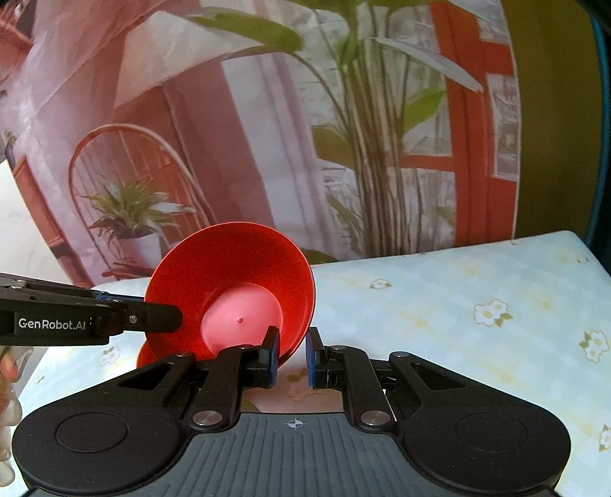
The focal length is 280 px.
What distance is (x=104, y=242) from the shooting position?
0.623 meters

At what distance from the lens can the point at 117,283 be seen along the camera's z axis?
55.7cm

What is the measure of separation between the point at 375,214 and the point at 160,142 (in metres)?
0.371

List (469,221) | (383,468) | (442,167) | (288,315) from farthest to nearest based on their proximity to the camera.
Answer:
(469,221), (442,167), (288,315), (383,468)

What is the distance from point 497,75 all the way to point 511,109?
49 mm

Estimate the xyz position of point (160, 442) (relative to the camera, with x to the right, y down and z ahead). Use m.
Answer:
(-0.027, 0.035, 0.045)

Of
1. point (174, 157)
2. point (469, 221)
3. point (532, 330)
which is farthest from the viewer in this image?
point (174, 157)

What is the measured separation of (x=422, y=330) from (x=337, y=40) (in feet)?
1.158

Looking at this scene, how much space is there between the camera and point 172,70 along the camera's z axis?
1.082 feet

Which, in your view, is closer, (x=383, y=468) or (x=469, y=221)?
(x=383, y=468)

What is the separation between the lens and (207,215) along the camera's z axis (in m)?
0.495

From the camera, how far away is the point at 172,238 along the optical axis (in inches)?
21.51

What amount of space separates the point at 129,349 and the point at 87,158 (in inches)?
16.41

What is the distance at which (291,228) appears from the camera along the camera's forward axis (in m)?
0.471

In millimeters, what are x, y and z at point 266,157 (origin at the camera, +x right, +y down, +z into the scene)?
(-39, -160, 402)

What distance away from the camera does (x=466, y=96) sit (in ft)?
0.871

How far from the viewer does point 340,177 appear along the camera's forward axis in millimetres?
393

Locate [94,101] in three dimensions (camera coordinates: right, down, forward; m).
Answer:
(-0.378, -0.313, 0.376)

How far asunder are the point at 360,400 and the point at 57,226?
36.63 inches

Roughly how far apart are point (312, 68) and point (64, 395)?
59.2cm

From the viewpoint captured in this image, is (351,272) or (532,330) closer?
(532,330)

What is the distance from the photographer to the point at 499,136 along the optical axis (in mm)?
280

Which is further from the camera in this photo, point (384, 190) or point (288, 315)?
point (384, 190)
